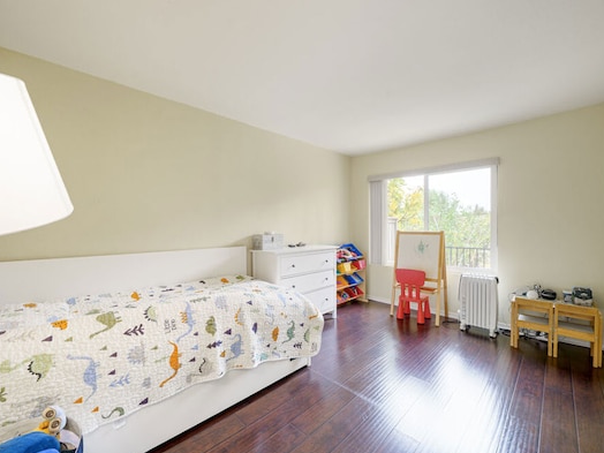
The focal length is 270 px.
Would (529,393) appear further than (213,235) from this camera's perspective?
No

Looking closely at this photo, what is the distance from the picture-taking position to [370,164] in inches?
168

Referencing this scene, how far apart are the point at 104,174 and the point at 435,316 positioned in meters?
3.98

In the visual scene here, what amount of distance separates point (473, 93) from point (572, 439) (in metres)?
2.54

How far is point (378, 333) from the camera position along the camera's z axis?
300cm

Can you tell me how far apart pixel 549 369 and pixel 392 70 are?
2787mm

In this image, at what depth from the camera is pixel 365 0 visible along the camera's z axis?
136 cm

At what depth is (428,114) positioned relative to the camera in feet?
8.97

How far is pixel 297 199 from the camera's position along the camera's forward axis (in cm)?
378

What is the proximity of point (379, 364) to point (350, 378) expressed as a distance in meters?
0.34

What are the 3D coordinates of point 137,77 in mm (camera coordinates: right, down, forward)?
(-1330, -1218, 2202)

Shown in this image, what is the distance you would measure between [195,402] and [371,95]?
2700 millimetres

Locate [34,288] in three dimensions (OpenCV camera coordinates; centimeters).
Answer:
(-187, 43, 198)

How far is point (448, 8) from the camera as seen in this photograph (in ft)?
4.54

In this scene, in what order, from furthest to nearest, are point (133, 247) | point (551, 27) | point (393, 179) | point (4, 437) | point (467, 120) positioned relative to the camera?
point (393, 179) → point (467, 120) → point (133, 247) → point (551, 27) → point (4, 437)

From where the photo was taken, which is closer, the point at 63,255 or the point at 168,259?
the point at 63,255

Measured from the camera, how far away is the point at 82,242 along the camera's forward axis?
7.12ft

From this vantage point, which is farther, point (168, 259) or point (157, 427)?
point (168, 259)

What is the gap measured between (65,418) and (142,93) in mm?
2397

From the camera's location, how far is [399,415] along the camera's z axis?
68.7 inches

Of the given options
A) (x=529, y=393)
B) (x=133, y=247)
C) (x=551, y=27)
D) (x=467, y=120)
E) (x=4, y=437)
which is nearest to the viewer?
(x=4, y=437)

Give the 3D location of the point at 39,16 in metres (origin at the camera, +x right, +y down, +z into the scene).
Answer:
(-1.50, -1.21, 1.57)

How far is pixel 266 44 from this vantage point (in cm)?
173
